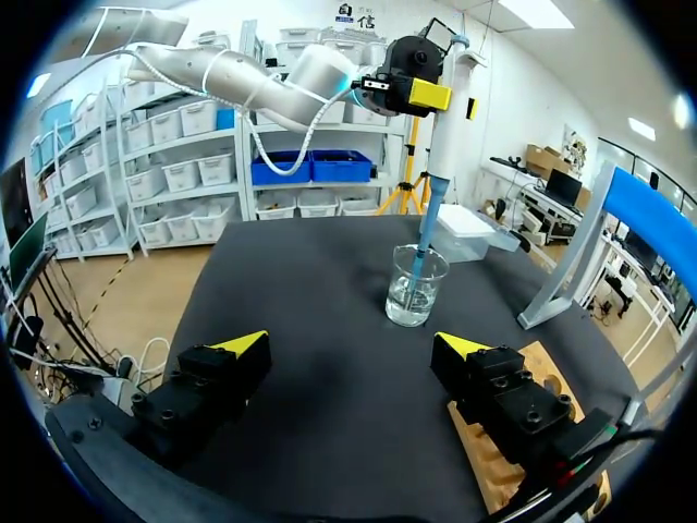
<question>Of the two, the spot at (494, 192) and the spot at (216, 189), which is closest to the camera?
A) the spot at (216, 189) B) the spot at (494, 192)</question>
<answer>A</answer>
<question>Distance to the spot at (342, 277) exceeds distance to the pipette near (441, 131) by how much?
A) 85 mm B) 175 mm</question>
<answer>B</answer>
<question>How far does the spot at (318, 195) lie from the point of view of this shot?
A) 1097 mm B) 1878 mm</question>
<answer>B</answer>
